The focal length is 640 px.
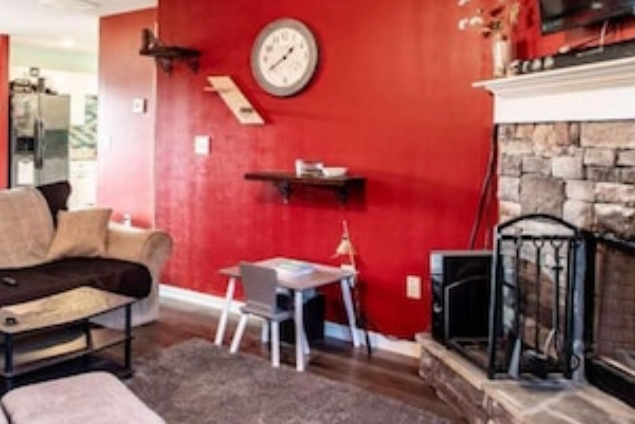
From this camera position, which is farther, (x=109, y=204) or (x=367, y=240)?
(x=109, y=204)

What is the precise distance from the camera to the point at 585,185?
2861mm

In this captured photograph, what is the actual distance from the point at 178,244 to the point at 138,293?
3.32ft

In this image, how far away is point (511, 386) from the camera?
9.31 feet

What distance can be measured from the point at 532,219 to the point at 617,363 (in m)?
0.62

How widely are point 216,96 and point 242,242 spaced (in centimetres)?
105

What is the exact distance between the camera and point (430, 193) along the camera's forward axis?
12.2ft

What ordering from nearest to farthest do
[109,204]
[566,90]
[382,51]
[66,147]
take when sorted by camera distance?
1. [566,90]
2. [382,51]
3. [109,204]
4. [66,147]

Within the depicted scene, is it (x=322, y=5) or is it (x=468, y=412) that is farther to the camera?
(x=322, y=5)

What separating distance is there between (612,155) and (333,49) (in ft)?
5.88

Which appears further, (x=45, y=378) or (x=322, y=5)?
(x=322, y=5)

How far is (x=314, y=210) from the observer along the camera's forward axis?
4.14 metres

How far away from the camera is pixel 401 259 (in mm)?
3853

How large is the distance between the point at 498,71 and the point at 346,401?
174 centimetres

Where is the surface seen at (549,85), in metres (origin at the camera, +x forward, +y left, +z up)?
(2.93, -0.97, 0.56)

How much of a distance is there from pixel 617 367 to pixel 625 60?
1.21 metres

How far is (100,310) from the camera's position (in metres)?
2.94

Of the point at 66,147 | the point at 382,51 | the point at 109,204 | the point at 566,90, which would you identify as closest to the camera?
the point at 566,90

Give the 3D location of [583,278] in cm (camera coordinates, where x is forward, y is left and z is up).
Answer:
(300, -108, -26)

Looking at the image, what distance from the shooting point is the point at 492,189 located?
3573mm

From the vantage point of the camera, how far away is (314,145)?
411 centimetres

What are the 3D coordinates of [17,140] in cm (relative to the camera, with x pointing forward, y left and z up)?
(719, 362, 84)

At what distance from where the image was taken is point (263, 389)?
325 cm
